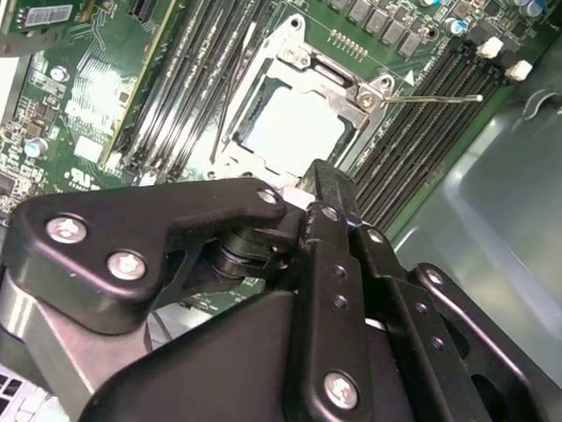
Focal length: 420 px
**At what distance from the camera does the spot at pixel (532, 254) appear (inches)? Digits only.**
6.7

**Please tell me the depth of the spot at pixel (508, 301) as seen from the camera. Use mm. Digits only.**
169

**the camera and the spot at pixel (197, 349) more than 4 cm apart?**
Yes.

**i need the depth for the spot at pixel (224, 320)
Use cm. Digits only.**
7.5

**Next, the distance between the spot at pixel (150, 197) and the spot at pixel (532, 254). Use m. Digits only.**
0.157

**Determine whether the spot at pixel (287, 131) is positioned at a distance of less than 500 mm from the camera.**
Yes.

